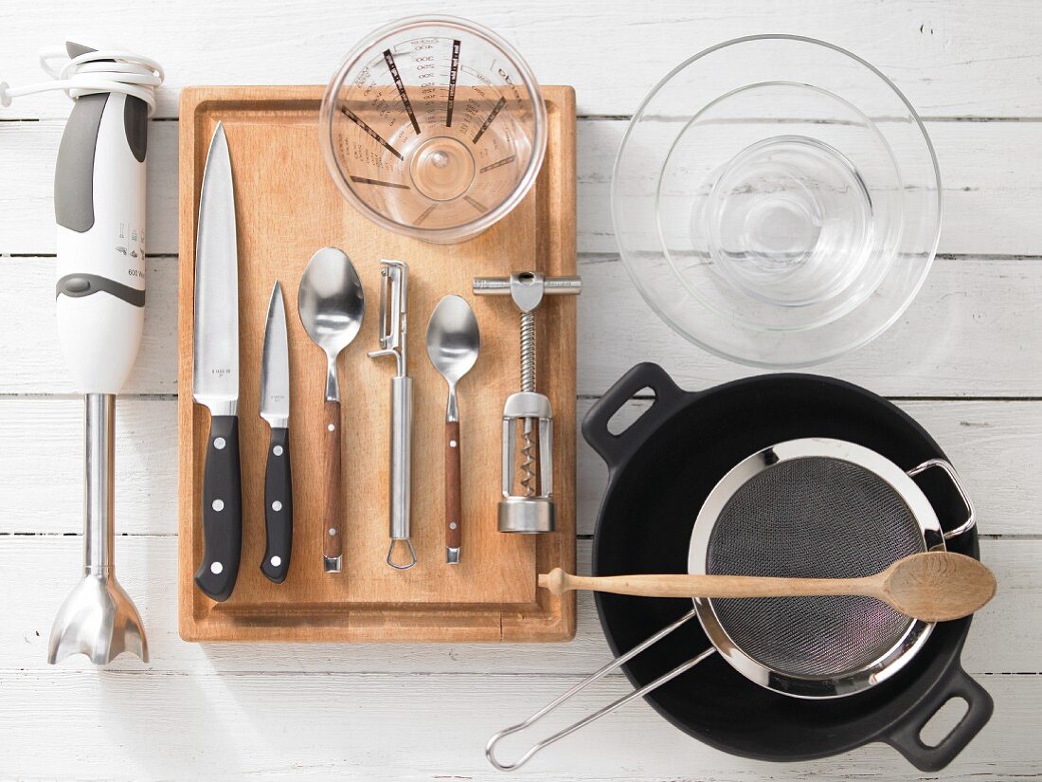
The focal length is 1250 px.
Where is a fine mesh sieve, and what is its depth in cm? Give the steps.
Location: (798, 542)
Opposite edges: (497, 768), (947, 463)
Size in pixels = √((947 - 497)² + (768 - 463)²) = 544 px
Actual size ≈ 37.1 cm
Distance = focal length × actual size / size in pixels = 1250 × 37.1 / 544 = 85.2 cm
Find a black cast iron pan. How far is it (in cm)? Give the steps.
Location: (660, 545)
Opposite edges: (636, 367), (926, 771)
Size in pixels = √((926 - 636)² + (771 - 367)²) = 497 px
Actual size ≈ 34.2 cm
Distance = focal length × actual size / size in pixels = 1250 × 34.2 / 497 = 86.0 cm
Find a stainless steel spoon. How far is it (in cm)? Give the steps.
Location: (332, 335)
Opposite edges: (332, 247), (334, 570)
Size in pixels = √((334 - 332)² + (570 - 247)²) = 323 px
Actual size ≈ 22.4 cm
Distance = focal length × actual size / size in pixels = 1250 × 22.4 / 323 = 86.7 cm
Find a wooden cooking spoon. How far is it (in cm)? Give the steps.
Location: (892, 586)
Opposite edges: (539, 583), (992, 586)
Size in pixels = √((992 - 539)² + (586 - 583)²) = 453 px
Actual size ≈ 29.3 cm
Distance = focal length × actual size / size in pixels = 1250 × 29.3 / 453 = 80.8 cm
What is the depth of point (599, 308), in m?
0.90
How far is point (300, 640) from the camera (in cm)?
87.3
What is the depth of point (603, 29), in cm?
90.8
